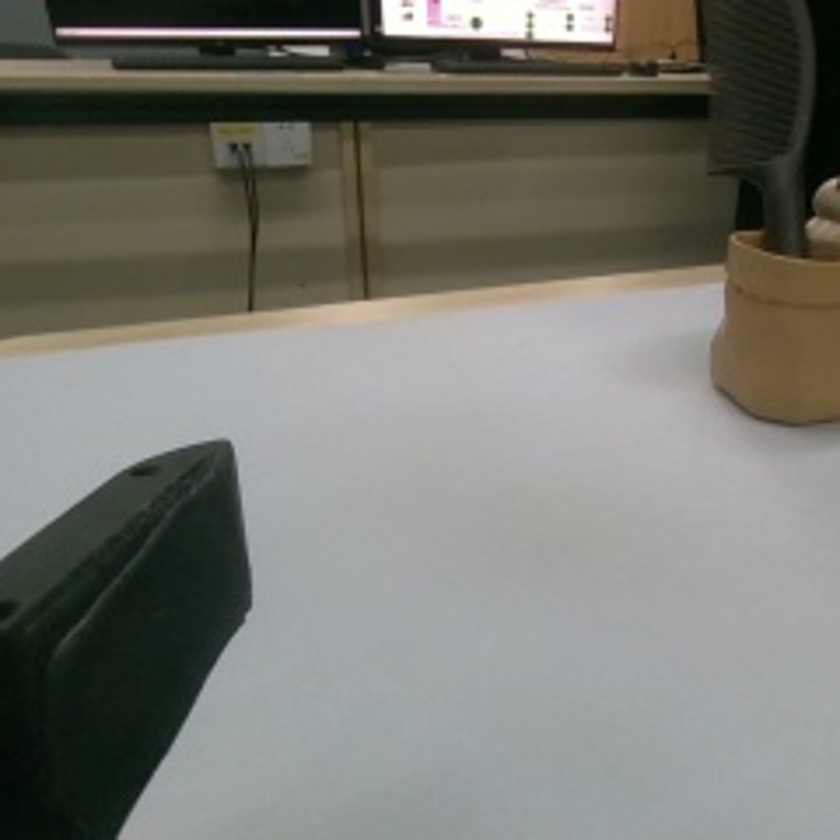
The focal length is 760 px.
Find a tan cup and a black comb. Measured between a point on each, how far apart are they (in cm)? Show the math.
Tan cup: pixel (806, 330), depth ≈ 32.7 cm
Black comb: pixel (757, 96), depth ≈ 36.3 cm
Gap in the image plane ≈ 11.7 cm
Depth gap = 36.3 - 32.7 = 3.6 cm
Total distance = sqrt(gap in the image plane^2 + depth gap^2) = sqrt(11.7^2 + 3.6^2) = 12.2 cm
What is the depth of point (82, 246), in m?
1.307
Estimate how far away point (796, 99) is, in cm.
35.7
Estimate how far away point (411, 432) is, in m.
0.336
